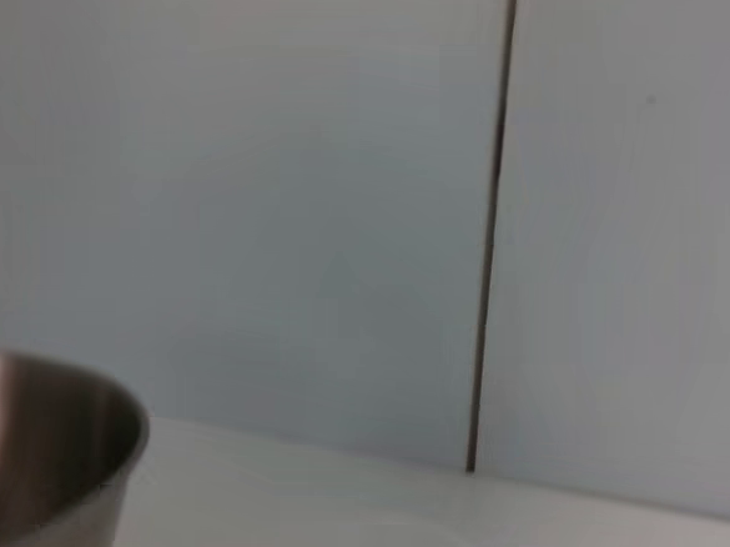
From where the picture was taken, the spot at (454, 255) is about 42.8 cm away.
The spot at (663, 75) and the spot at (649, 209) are 6.7 cm apart.
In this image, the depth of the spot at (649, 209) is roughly 39.4 cm.
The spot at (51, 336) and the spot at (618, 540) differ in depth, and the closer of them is the spot at (618, 540).
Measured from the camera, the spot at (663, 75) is 37.9 cm away.
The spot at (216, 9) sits 45.4 cm from the camera.
